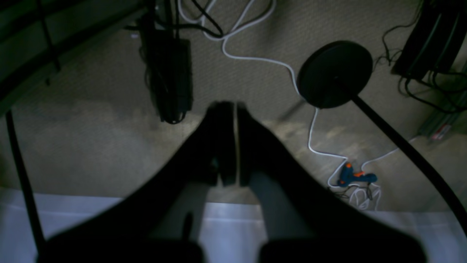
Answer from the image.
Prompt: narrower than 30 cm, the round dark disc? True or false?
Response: True.

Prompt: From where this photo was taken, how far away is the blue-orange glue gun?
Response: About 94.1 cm.

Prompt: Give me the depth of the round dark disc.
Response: About 56.9 cm.

